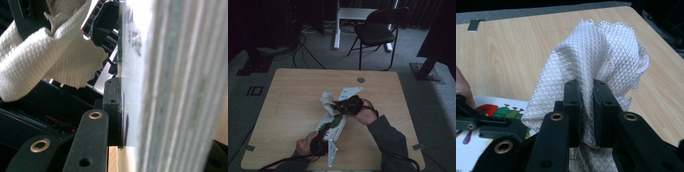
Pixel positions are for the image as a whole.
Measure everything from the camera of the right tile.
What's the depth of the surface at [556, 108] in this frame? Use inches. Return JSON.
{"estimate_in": 3.3}
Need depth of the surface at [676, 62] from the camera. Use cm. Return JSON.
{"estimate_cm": 41.8}
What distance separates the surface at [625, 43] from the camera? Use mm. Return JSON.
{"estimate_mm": 123}
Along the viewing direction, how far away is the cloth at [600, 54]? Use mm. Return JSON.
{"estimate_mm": 108}
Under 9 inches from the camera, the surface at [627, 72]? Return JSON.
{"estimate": true}
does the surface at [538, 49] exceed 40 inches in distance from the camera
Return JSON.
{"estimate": false}
